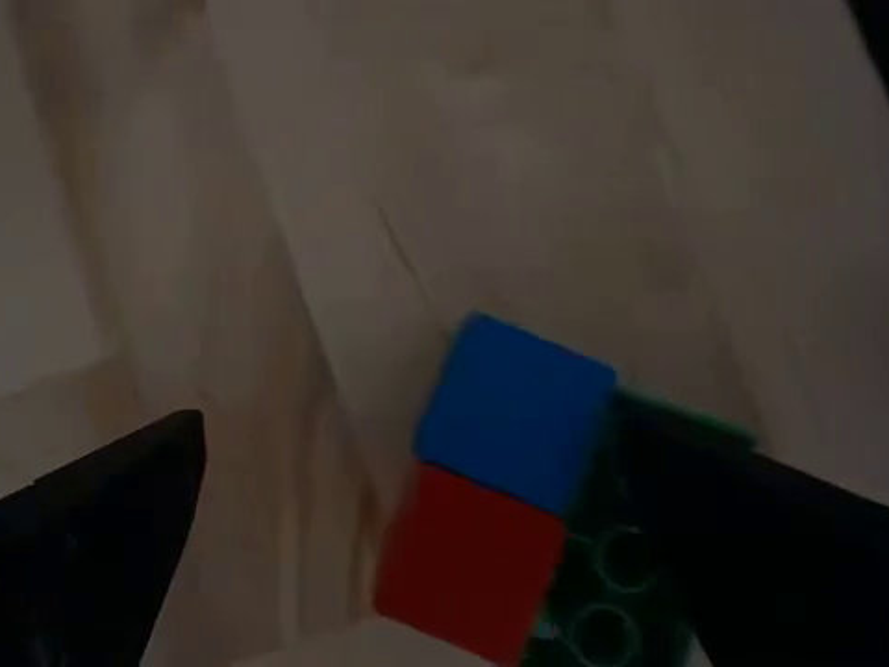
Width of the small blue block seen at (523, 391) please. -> 3.0 centimetres
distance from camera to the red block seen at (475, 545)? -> 10.8 centimetres
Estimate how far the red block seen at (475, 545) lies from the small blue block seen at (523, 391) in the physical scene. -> 2.9 centimetres
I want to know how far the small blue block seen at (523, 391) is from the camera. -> 11.0 centimetres
